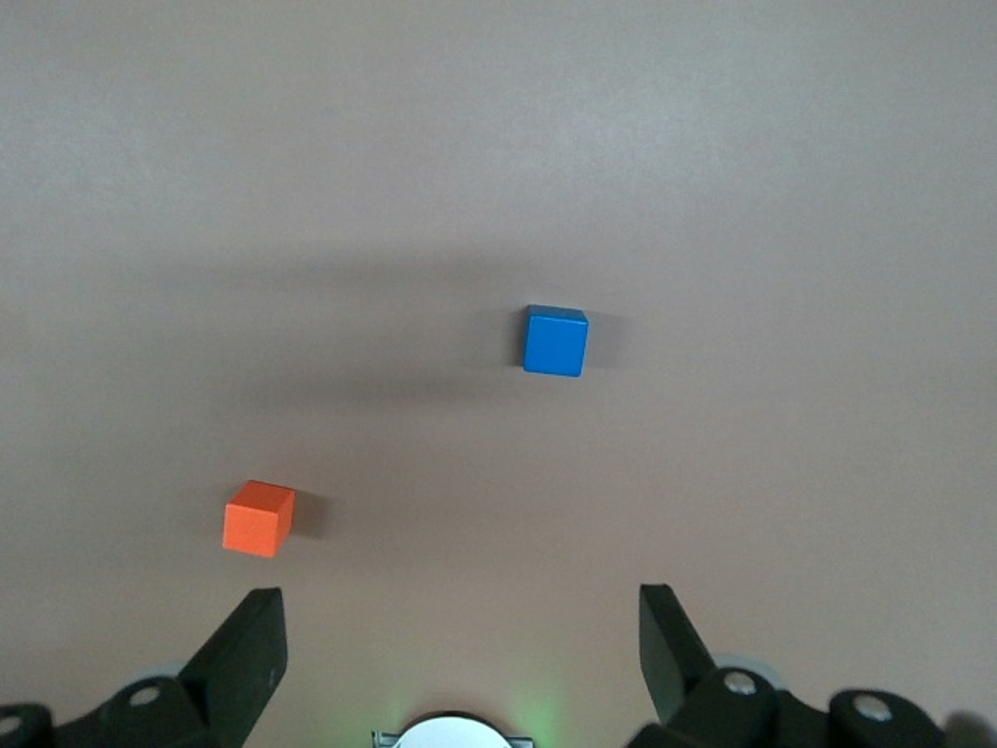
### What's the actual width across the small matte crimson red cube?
Approximately 6.1 centimetres

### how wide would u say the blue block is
Approximately 4.9 centimetres

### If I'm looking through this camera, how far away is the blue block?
Approximately 50.8 centimetres

